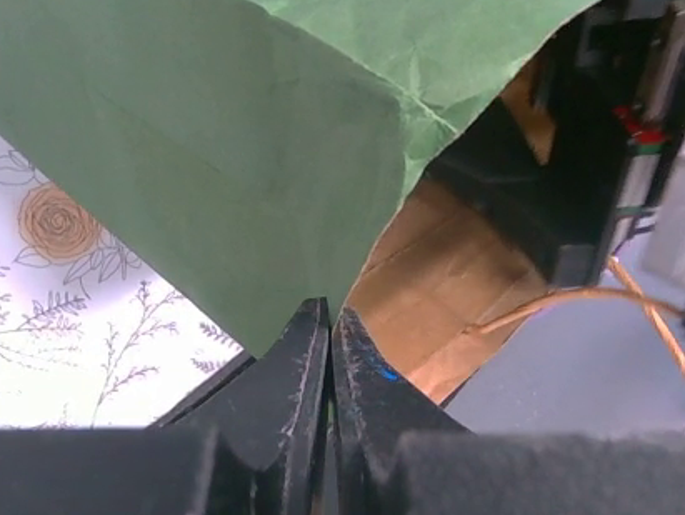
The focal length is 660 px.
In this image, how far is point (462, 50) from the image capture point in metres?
0.114

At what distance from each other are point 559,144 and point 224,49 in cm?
14.5

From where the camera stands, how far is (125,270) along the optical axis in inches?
13.33

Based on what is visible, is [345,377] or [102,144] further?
[102,144]

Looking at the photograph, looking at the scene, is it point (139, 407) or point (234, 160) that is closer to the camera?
point (234, 160)

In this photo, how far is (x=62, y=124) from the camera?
0.679 ft

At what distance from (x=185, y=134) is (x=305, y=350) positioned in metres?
0.074

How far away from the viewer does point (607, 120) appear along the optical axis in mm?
204

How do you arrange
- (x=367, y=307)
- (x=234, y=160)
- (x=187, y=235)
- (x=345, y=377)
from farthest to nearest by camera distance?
(x=367, y=307) → (x=187, y=235) → (x=234, y=160) → (x=345, y=377)

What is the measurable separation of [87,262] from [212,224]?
185 mm

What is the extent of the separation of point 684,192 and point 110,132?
0.489ft

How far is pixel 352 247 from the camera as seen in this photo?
130 millimetres

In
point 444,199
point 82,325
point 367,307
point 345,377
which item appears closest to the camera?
point 345,377

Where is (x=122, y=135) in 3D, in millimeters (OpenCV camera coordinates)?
(-62, -34, 181)

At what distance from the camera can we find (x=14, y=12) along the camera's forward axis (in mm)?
191

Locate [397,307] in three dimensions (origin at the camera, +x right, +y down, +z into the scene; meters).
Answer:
(0.020, 0.018, 0.238)

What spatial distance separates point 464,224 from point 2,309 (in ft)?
0.704

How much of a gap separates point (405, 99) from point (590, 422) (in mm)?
558

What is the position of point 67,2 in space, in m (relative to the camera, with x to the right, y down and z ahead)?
(-0.072, -0.066, 0.166)

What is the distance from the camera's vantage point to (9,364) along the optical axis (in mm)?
303

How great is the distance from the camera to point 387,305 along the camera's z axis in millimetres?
238

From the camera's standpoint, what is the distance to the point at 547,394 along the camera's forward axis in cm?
55.5

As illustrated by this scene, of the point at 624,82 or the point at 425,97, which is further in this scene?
the point at 624,82
